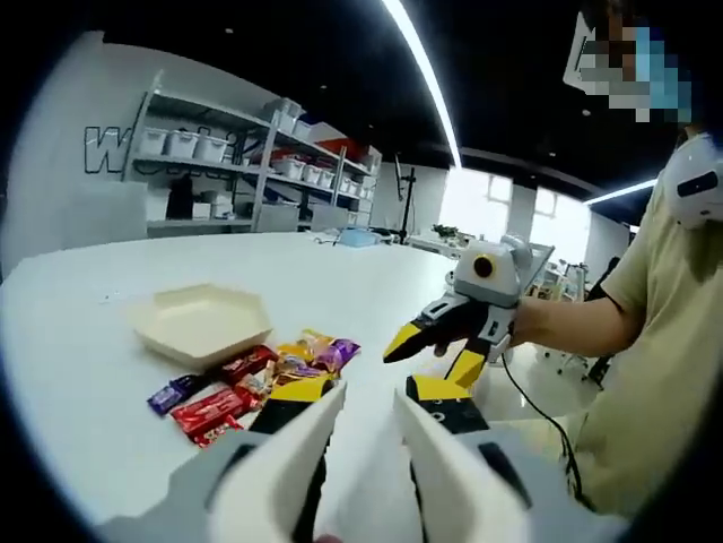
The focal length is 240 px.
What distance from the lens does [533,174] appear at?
12.625ft

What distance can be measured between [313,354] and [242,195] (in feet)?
9.066

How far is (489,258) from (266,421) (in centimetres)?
23.4

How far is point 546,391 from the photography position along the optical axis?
1.280m

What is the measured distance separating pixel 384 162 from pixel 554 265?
429.1 cm

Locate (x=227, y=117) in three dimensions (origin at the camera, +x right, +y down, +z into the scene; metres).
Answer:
(-1.368, -1.533, 1.690)

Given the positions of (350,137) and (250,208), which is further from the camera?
(350,137)

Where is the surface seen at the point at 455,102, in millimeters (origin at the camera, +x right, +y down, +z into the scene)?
(1262, -2382, 2549)

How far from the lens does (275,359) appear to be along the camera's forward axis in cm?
25.6

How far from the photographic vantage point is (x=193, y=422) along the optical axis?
127mm

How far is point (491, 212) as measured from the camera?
470.9cm

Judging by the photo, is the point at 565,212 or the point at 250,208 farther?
the point at 565,212

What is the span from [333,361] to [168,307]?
0.280 m

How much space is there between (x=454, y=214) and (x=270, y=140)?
4212 mm

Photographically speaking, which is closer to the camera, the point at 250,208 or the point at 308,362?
the point at 308,362

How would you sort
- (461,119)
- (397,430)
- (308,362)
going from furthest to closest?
(461,119), (308,362), (397,430)

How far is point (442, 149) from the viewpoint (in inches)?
168.49

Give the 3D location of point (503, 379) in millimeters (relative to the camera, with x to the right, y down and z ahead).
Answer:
(205, 160, 288)

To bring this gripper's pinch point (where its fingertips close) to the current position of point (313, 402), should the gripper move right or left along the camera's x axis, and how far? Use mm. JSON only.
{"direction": "left", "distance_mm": 18}

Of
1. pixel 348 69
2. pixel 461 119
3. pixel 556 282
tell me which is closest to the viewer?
pixel 348 69

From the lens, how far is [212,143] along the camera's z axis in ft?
5.278

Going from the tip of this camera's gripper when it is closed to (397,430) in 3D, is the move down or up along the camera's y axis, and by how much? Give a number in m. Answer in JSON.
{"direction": "down", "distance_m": 0.102}

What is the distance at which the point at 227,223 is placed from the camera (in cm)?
204.2

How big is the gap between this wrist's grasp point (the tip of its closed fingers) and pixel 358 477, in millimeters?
110

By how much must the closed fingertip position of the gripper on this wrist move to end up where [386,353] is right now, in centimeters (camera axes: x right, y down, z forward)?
(2.2, 2.3, 8.3)

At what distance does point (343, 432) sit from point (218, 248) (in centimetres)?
80.9

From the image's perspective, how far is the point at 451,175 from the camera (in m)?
4.980
